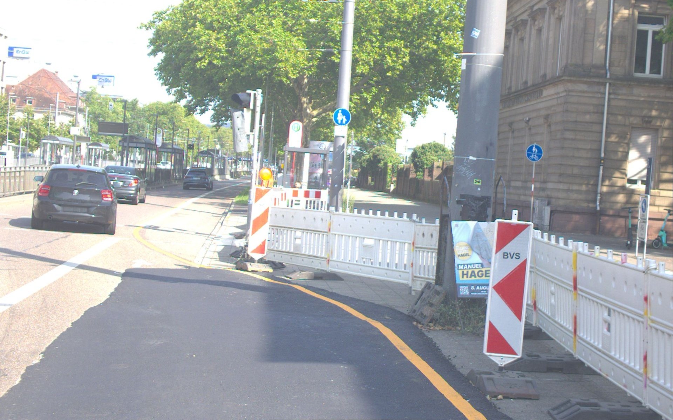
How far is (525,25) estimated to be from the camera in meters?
51.4

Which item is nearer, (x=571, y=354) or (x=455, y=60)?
(x=571, y=354)

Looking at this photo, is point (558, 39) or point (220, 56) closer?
point (558, 39)

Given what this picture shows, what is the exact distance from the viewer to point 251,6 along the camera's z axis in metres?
55.8

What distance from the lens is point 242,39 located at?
55.3 m

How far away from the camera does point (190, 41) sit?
56556 mm

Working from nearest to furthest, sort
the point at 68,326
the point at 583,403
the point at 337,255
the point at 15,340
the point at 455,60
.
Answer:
the point at 583,403
the point at 15,340
the point at 68,326
the point at 337,255
the point at 455,60

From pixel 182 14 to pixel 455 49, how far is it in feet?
46.3

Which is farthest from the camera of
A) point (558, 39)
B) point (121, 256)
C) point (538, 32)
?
point (538, 32)

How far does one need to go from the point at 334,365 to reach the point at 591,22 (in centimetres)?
3367

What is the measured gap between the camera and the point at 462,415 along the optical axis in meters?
7.67

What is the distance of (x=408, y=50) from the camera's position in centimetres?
6139

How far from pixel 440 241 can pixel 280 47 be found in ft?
126

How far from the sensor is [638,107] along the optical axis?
41169 millimetres

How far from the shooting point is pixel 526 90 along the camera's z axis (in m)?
49.5

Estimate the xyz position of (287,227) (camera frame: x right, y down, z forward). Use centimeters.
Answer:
(-77, 36, 1995)

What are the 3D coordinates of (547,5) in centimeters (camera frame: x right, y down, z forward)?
(852, -796, 4798)

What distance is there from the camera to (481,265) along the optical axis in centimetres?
1269

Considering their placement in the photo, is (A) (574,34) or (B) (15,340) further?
(A) (574,34)

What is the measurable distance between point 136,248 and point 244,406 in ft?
47.0

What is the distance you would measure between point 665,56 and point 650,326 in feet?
130

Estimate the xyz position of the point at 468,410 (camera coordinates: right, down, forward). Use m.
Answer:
(0.89, 1.34, 7.93)

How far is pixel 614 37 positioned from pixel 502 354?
3364cm
